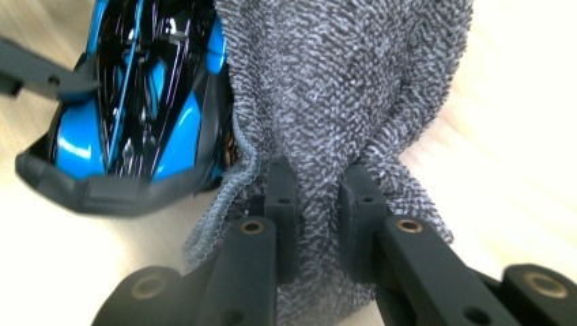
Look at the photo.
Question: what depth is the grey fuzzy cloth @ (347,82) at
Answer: About 75 mm from the camera.

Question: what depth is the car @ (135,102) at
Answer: About 104 mm from the camera.

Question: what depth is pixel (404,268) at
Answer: About 56 mm from the camera.

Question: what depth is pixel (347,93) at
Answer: About 75 mm from the camera.

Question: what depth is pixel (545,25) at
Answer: About 134 mm from the camera.

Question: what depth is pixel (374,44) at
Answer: About 75 mm from the camera.

